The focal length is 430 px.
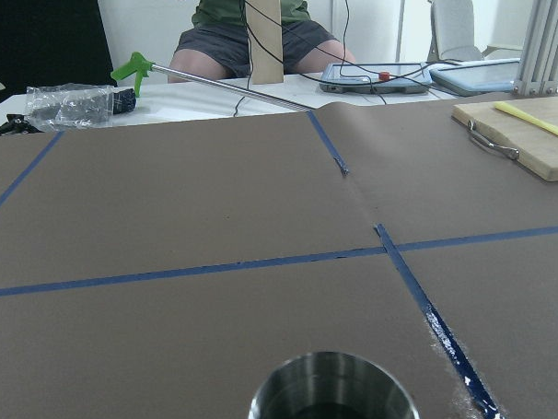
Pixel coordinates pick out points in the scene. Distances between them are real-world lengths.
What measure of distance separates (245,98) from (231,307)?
923 millimetres

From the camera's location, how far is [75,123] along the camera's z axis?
0.915 m

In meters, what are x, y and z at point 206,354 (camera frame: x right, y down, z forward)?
(-0.049, 0.099, 0.289)

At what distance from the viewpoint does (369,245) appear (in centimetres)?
38.8

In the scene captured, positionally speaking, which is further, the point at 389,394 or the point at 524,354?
the point at 524,354

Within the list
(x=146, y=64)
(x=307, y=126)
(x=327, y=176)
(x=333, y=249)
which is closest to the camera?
(x=333, y=249)

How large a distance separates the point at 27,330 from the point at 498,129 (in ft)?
1.893

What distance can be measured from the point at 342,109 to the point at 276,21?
0.611 m

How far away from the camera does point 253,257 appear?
38.1 cm

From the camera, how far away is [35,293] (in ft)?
1.159

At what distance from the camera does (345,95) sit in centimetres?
115.3

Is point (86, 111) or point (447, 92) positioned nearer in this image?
point (86, 111)

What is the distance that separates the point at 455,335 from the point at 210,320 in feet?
0.571

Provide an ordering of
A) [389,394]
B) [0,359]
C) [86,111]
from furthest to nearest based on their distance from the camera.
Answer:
[86,111], [0,359], [389,394]

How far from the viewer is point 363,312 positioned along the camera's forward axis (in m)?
0.315

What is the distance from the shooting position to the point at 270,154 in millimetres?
577

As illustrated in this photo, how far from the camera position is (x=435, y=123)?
0.646 m

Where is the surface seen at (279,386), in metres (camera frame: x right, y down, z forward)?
(0.000, 0.063, 0.152)

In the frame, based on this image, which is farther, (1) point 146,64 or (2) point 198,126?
(1) point 146,64

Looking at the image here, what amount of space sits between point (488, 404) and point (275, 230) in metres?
0.231

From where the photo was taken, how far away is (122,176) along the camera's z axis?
539mm

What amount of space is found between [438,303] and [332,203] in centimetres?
16.8

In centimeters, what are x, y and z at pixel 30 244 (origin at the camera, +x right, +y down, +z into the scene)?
(-24.1, 3.4, 41.7)
